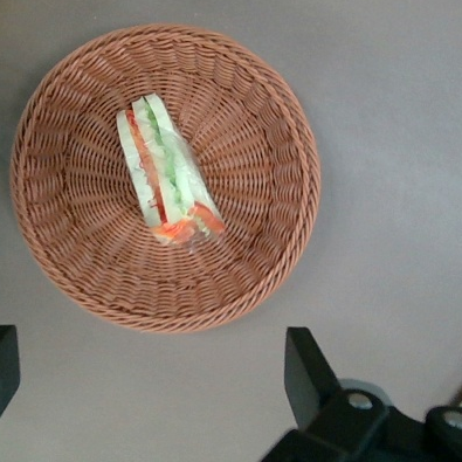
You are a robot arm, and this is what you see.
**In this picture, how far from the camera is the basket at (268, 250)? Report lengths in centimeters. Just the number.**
44.1

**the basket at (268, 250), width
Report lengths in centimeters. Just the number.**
29.3

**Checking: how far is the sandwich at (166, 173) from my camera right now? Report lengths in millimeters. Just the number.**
372

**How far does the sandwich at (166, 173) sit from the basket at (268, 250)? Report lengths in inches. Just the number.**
5.4

